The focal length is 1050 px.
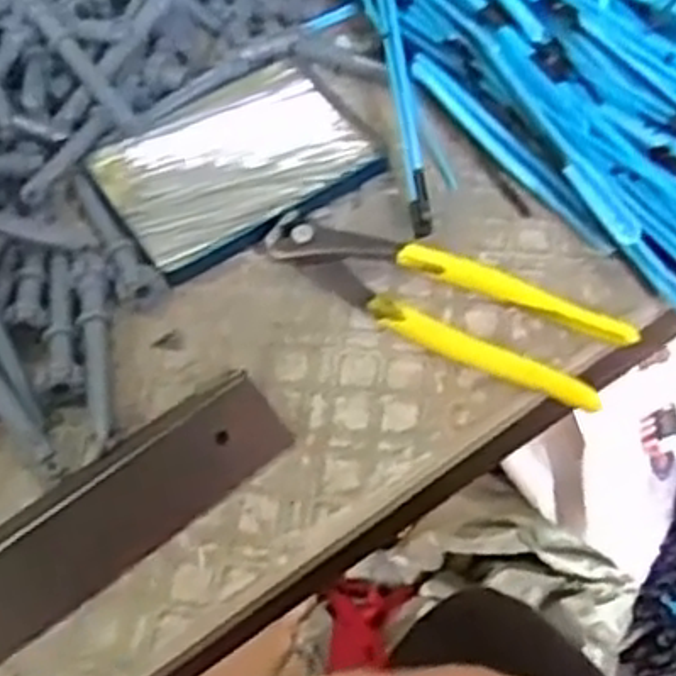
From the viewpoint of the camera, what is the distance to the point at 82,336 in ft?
1.504

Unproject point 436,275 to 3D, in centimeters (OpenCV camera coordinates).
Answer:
(4.4, -2.8, 47.1)

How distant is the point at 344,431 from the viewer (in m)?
0.439

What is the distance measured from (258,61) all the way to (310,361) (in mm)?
182

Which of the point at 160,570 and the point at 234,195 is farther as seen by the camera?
the point at 234,195

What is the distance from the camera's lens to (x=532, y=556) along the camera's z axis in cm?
99.1

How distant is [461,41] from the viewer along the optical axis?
51.2cm

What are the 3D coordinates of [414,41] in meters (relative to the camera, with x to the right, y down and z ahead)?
(0.039, -0.152, 0.531)

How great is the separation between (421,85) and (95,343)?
209 millimetres

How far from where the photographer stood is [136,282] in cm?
47.2

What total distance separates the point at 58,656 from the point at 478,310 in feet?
0.725

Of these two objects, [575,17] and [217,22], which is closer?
[575,17]

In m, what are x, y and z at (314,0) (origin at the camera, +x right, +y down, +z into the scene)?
(-0.013, -0.186, 0.573)

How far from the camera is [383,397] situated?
444 millimetres

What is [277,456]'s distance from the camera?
43.2 centimetres

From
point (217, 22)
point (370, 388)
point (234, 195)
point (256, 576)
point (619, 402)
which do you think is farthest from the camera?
point (619, 402)

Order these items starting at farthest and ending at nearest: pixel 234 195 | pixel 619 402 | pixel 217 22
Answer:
pixel 619 402 > pixel 217 22 > pixel 234 195

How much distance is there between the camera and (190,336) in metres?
0.474

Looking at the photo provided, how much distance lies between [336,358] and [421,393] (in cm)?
4.2

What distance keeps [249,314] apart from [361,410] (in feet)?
0.246

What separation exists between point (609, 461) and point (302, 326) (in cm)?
46.7

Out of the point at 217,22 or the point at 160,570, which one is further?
the point at 217,22

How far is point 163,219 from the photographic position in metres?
0.509
